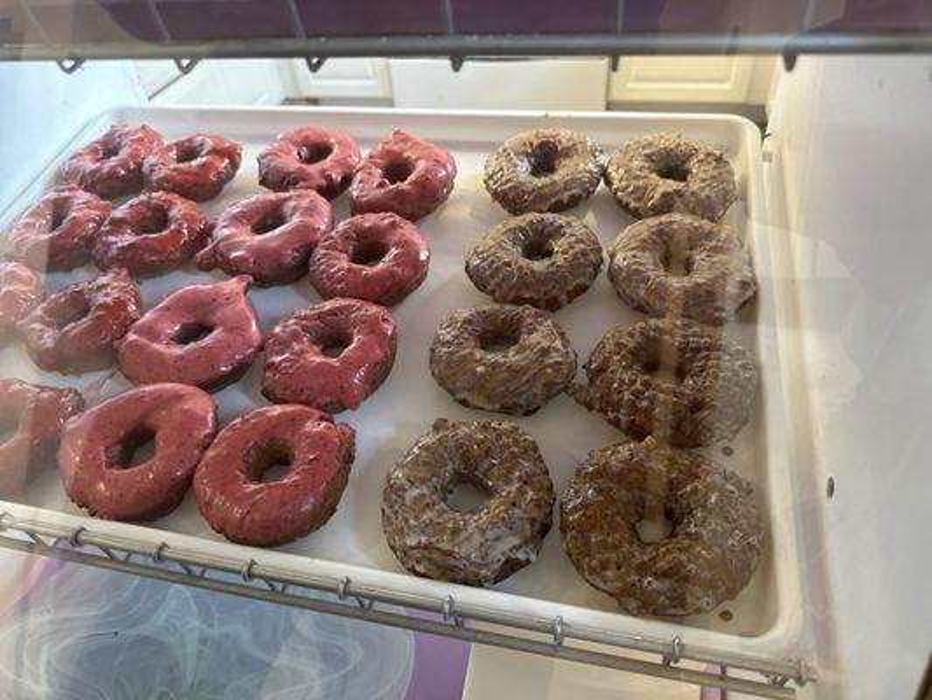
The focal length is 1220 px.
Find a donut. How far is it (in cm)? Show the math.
Location: (675, 557)
Endpoints: (563, 497), (759, 559)
Size in pixels = √((759 - 563)² + (559 - 497)²) = 206 px
True size ≈ 9.2 cm
Distance = focal length × true size / size in pixels = 1220 × 9.2 / 206 = 54.5 cm
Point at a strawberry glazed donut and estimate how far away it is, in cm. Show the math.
Location: (285, 494)
Endpoints: (203, 515), (352, 431)
Size in pixels = √((352 - 203)² + (515 - 431)²) = 171 px
True size ≈ 8.2 cm
Distance = focal length × true size / size in pixels = 1220 × 8.2 / 171 = 58.5 cm
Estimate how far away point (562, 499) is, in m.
0.572
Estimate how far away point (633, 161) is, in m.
0.713
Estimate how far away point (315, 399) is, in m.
0.624
